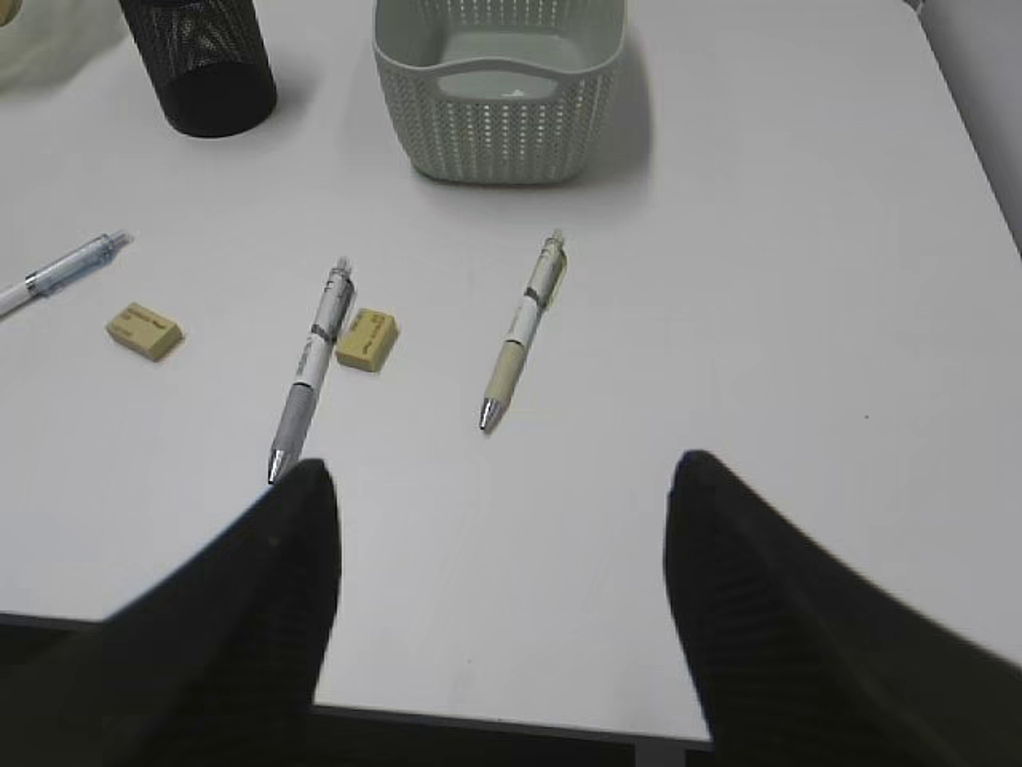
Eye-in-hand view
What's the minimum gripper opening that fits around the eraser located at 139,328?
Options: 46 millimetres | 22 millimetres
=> 22 millimetres
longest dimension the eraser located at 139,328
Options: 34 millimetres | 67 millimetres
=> 34 millimetres
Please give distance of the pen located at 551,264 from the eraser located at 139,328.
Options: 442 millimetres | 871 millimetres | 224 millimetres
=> 224 millimetres
